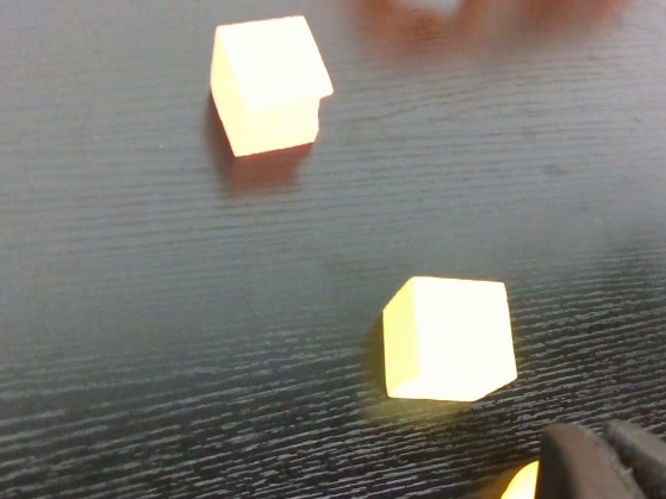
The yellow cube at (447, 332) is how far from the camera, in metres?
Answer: Around 0.256m.
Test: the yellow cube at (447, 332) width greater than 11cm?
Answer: Nope.
